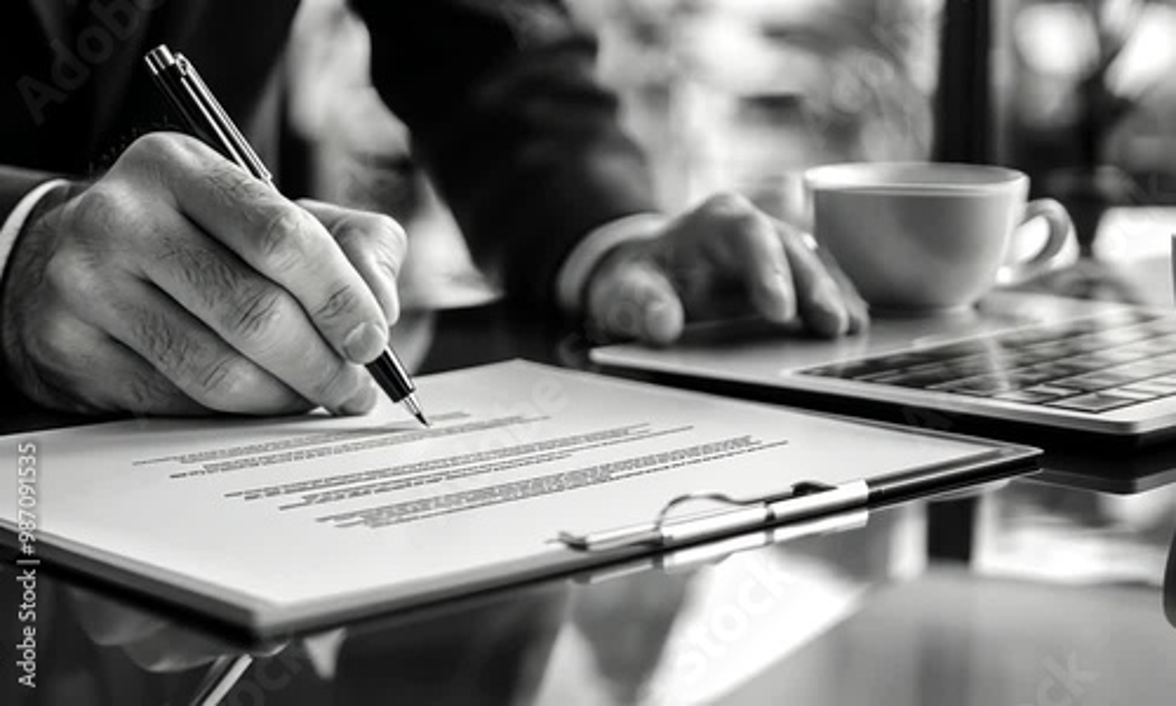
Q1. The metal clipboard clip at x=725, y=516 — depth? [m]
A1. 0.632 m

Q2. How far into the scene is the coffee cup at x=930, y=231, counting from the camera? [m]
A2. 0.927 m

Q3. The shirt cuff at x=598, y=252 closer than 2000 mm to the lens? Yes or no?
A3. yes

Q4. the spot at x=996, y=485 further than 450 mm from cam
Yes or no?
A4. yes

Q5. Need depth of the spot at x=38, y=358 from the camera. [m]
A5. 0.786 m

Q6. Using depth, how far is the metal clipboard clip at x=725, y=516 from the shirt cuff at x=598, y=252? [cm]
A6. 40.6 cm

